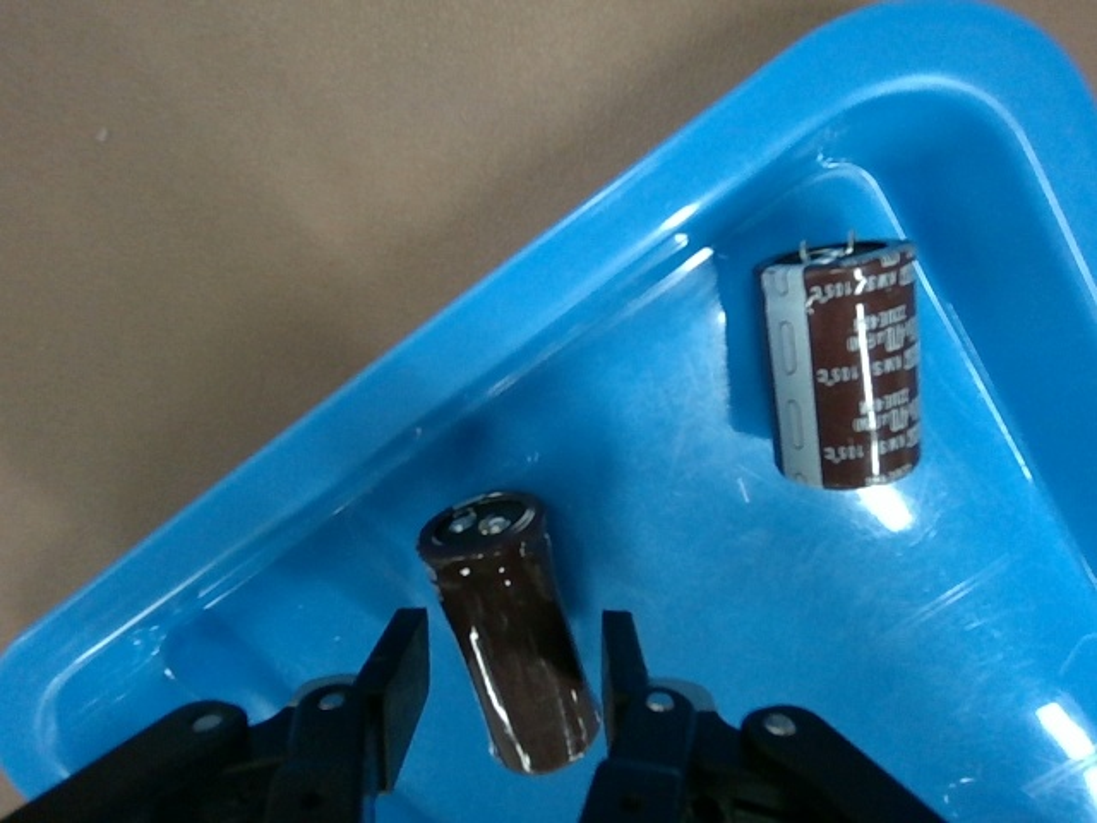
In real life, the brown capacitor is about 6 cm long.
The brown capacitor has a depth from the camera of 14 cm.
